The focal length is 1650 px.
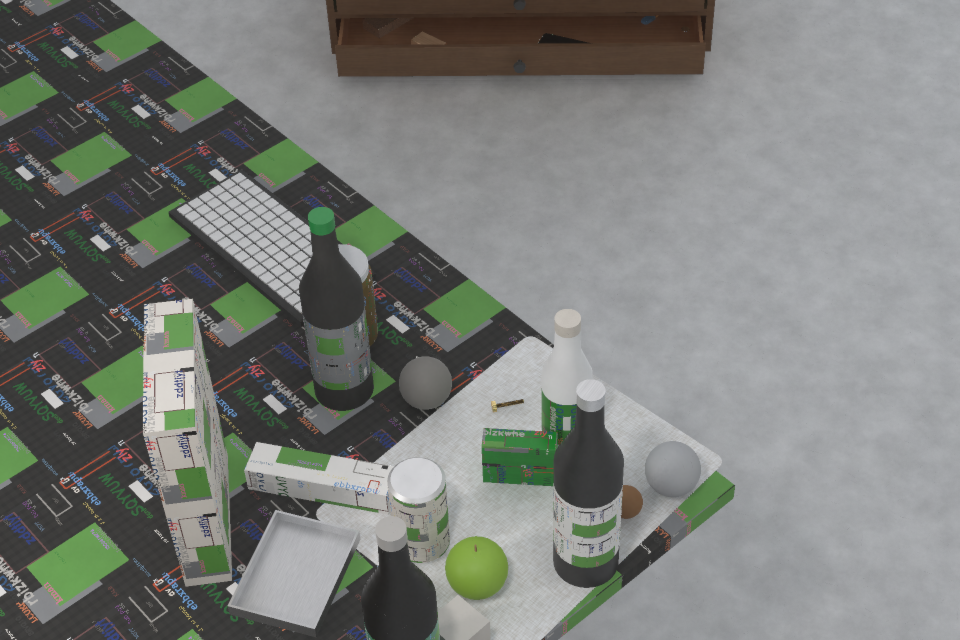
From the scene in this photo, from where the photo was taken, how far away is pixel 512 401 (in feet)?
6.804

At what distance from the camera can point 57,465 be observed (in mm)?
2036

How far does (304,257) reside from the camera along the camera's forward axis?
2.253 m

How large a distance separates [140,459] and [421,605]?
0.548 metres

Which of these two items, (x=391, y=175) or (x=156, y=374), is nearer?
(x=156, y=374)

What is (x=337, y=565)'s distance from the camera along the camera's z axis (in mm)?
1917

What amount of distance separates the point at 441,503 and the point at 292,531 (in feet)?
0.682

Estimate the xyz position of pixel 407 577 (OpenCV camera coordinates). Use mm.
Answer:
(-71, 254, 1623)

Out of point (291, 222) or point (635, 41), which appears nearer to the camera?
point (291, 222)

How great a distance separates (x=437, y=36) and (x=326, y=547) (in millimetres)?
2123

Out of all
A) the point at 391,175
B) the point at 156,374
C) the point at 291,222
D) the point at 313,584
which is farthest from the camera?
the point at 391,175

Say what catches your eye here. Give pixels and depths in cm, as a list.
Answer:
- bottle (587, 495): 176.3 cm

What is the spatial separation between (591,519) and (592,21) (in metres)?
2.269

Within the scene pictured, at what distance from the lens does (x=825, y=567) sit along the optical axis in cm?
281.3

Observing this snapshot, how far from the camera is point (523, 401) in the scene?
2074 millimetres

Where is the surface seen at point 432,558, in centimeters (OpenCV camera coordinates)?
(-5.5, 27.7, 191.2)

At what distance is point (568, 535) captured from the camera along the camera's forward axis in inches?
71.94

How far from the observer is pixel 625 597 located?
2.784m
